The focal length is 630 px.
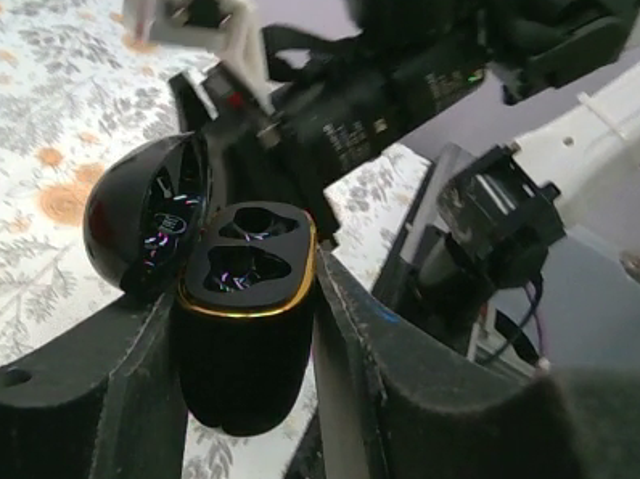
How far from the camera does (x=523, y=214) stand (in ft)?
1.502

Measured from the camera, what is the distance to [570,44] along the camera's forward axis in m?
0.300

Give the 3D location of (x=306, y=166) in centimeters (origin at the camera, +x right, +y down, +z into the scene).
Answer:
(-0.7, -3.4, 28.8)

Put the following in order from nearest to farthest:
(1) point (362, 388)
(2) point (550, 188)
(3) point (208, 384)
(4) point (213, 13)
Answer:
1. (1) point (362, 388)
2. (3) point (208, 384)
3. (4) point (213, 13)
4. (2) point (550, 188)

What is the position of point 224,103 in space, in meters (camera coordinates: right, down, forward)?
(-0.043, -0.061, 0.279)

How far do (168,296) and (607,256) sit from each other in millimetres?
757

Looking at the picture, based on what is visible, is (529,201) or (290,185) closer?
(290,185)

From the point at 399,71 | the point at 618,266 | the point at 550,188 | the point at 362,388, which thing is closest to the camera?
the point at 362,388

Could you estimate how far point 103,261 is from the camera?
11.1 cm

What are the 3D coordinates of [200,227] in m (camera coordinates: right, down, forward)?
(-0.024, -0.002, 0.124)

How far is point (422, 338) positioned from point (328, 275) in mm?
32

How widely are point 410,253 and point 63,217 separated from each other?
316 mm

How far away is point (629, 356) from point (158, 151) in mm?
635

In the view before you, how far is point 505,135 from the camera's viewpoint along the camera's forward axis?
0.770 meters

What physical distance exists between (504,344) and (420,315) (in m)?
0.080

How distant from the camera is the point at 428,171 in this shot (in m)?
0.740

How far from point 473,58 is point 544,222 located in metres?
0.189

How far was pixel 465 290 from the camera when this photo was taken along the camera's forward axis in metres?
0.528

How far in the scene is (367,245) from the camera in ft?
1.934

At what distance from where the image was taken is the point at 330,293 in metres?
0.114

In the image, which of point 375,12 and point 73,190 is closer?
point 375,12

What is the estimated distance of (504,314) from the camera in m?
0.601

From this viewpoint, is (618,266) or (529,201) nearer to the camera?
(529,201)
